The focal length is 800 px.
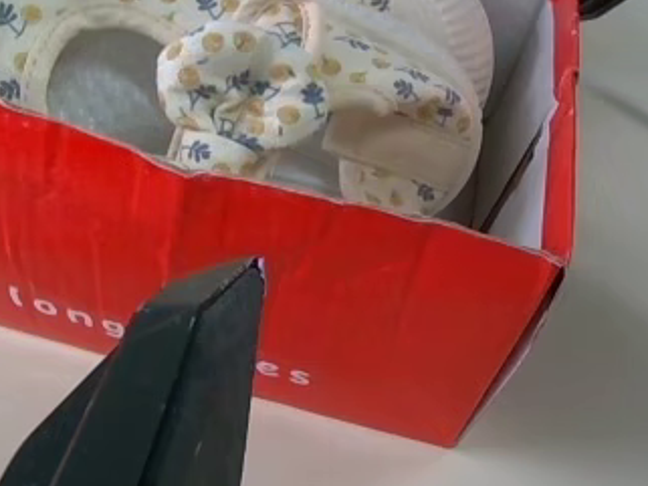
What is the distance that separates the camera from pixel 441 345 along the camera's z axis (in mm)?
181

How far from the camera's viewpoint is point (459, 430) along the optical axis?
0.205 metres

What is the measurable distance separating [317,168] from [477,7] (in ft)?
0.248

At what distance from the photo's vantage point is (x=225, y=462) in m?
0.081

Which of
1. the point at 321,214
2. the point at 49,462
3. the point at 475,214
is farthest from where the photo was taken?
the point at 475,214

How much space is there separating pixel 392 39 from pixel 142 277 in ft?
0.335

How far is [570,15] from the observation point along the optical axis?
0.771 ft

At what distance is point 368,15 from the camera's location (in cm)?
23.2

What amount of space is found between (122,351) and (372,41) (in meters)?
0.170

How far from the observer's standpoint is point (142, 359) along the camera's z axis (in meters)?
0.074

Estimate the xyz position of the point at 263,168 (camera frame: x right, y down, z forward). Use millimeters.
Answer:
(-15, -19, 208)

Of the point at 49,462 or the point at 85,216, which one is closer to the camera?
the point at 49,462

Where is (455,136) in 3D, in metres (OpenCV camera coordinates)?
(0.038, -0.031, 0.227)

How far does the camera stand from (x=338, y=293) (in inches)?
6.86

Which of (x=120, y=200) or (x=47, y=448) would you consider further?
(x=120, y=200)

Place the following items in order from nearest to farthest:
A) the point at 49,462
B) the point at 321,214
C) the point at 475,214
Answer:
the point at 49,462, the point at 321,214, the point at 475,214

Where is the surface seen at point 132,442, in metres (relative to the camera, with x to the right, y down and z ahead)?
(-0.015, 0.016, 0.065)

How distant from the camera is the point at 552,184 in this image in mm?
184

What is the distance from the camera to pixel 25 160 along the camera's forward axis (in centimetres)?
16.4

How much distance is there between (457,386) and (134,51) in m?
0.125

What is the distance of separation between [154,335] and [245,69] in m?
0.140

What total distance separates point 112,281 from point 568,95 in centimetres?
12.4
